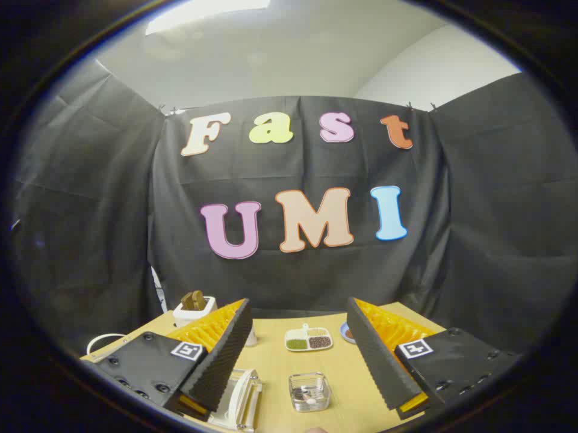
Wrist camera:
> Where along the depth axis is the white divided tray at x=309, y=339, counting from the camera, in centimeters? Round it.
54 centimeters.
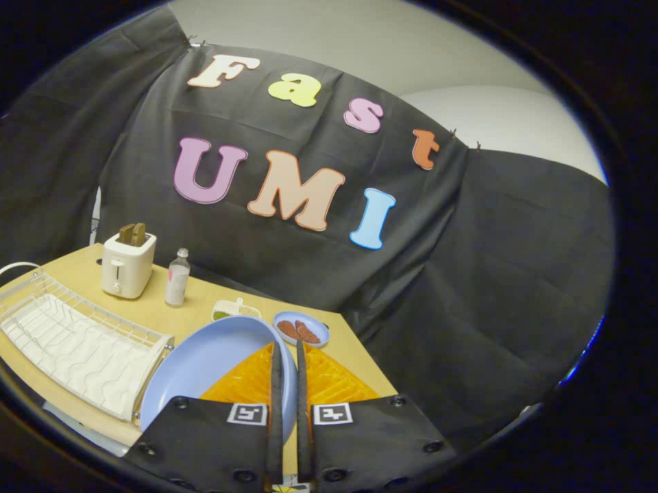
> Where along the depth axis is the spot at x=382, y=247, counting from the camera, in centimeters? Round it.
109 centimeters.
